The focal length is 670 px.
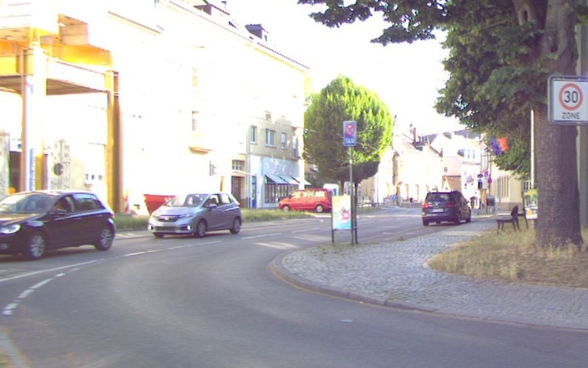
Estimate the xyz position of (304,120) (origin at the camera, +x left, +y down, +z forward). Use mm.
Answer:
(-1176, -5785, 63579)

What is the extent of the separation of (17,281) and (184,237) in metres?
10.2

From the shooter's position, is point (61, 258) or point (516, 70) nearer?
point (516, 70)

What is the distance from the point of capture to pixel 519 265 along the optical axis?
33.9ft

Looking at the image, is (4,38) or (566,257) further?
(4,38)

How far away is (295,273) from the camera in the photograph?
11.5m

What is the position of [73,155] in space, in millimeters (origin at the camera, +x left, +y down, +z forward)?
(12155, -1545, 39808)

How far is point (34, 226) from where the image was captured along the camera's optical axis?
15218 mm

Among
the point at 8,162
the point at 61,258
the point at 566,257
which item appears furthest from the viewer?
the point at 8,162

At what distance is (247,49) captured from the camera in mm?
59368

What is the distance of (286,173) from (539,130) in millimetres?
55569

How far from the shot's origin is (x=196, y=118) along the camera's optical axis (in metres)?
51.0

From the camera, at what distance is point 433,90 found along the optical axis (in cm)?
2419

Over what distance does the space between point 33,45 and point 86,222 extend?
39.5 ft

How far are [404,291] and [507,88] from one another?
176 inches

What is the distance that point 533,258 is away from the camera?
34.8 ft

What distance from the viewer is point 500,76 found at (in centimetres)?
1175

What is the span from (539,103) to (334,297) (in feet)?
16.9

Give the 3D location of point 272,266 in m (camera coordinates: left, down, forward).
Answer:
(0.39, 1.56, 13.37)

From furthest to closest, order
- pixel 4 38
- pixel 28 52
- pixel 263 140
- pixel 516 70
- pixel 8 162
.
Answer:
pixel 263 140 → pixel 8 162 → pixel 4 38 → pixel 28 52 → pixel 516 70

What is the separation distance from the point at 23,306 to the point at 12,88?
25318 millimetres

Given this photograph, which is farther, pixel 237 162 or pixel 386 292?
pixel 237 162

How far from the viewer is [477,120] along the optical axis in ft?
78.9
